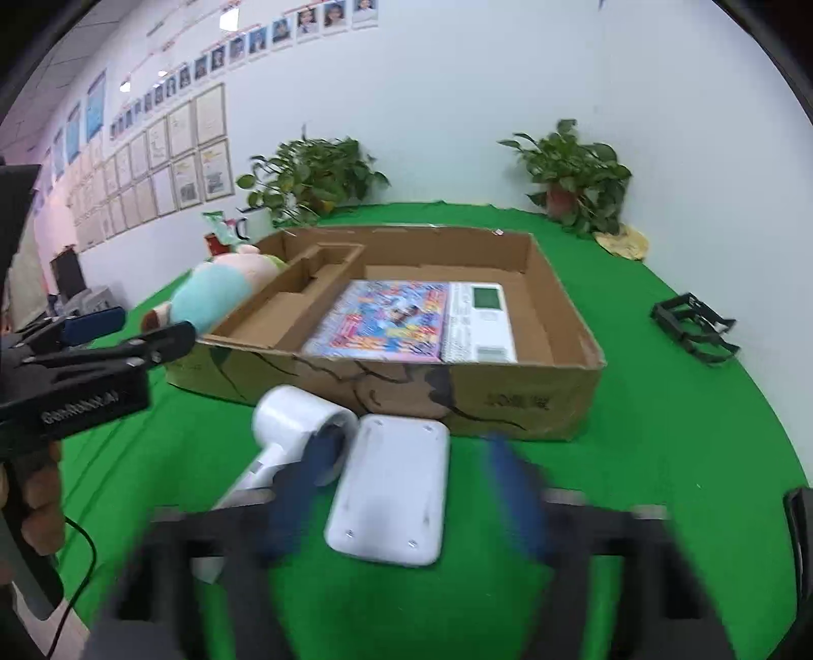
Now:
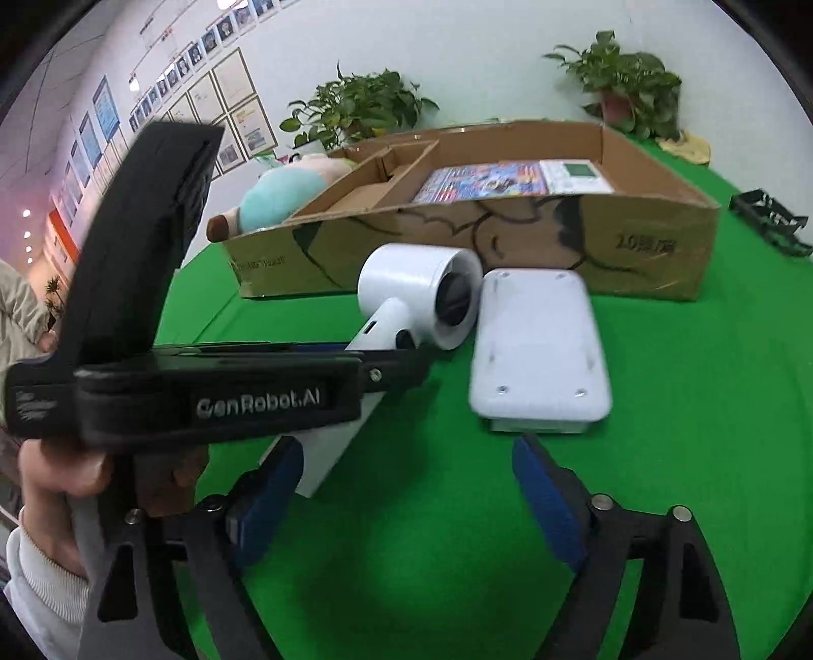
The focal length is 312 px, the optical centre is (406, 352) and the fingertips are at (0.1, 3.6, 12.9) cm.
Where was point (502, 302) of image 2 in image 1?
[369, 451]
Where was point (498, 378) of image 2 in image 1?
[348, 523]
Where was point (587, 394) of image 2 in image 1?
[417, 545]
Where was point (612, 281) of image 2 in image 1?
[481, 428]
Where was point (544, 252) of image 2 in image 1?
[416, 405]
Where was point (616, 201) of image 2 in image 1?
[487, 370]
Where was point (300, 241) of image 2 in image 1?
[214, 359]
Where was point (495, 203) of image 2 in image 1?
[373, 365]
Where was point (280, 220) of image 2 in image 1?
[201, 331]
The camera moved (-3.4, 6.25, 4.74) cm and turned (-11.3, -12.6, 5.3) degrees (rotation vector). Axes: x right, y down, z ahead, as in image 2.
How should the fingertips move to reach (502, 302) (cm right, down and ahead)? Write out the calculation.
Match in image 1: (369, 451)
Lens distortion: too large to triangulate
Depth ≈ 19.1 cm
Right of the camera ≈ 6.2 cm
Down from the camera ≈ -3.2 cm
From the fingertips = (right, down, depth) - fingertips = (6.2, -3.2, 19.1) - (0.1, 3.6, 12.9) = (6.1, -6.8, 6.2) cm
Is that point where the fingertips would close? no
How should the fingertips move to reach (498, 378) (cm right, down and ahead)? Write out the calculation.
Match in image 1: (348, 523)
Lens distortion: too large to triangulate
Depth ≈ 15.6 cm
Right of the camera = (x - centre x) · depth / focal length = (498 - 406) · 15.6 / 312 = 4.6 cm
Down from the camera = (y - centre y) · depth / focal length = (378 - 352) · 15.6 / 312 = 1.3 cm
From the fingertips = (right, down, depth) - fingertips = (4.6, 1.3, 15.6) - (0.1, 3.6, 12.9) = (4.5, -2.3, 2.7) cm
Is that point where the fingertips would close? no
